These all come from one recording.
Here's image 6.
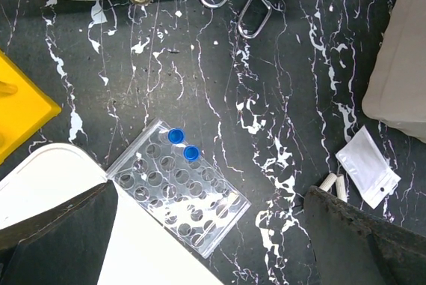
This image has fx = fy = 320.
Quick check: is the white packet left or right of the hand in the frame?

right

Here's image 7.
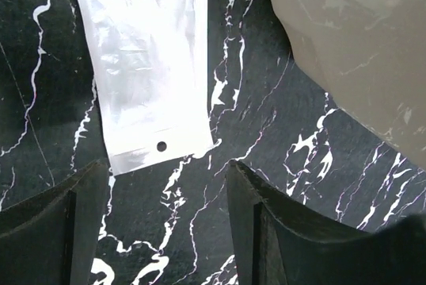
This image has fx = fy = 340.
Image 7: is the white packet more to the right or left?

left

